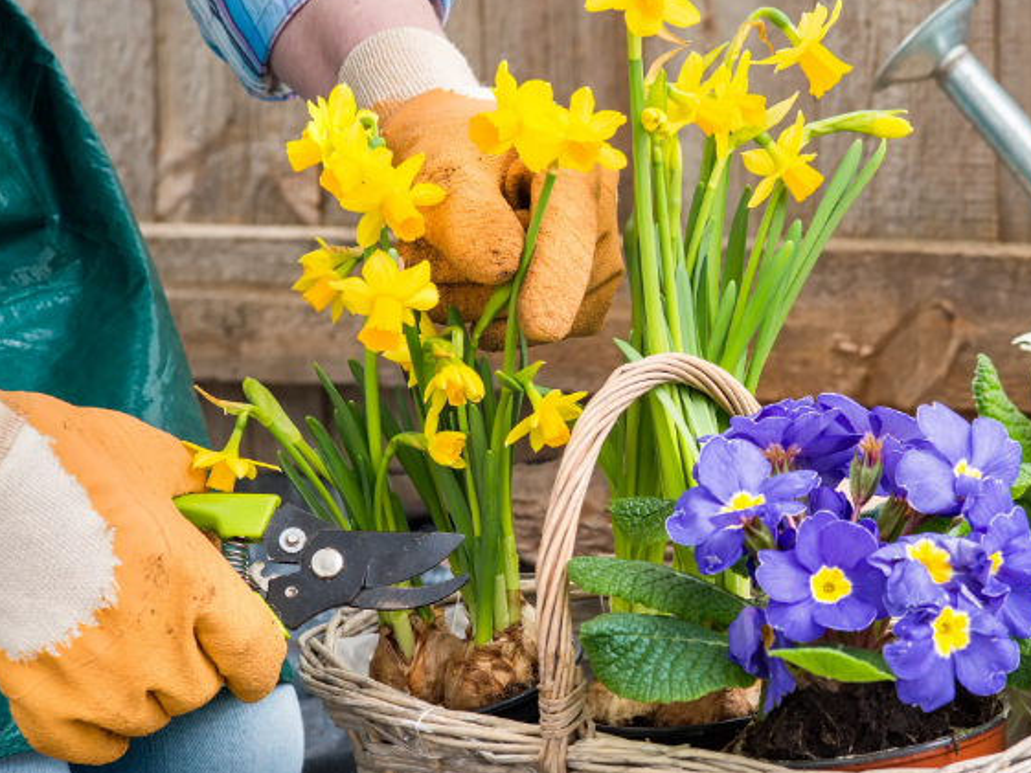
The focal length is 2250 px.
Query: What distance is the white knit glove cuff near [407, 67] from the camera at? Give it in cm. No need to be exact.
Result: 117 cm
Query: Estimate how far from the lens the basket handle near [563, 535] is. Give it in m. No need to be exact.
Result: 0.97 m
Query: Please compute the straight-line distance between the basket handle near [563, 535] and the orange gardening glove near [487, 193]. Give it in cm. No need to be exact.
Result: 18 cm
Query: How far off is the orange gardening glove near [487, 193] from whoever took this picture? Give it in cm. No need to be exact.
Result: 105 cm
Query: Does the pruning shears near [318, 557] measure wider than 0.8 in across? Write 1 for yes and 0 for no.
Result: 1
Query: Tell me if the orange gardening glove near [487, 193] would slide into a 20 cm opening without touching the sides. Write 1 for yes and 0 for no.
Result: 1
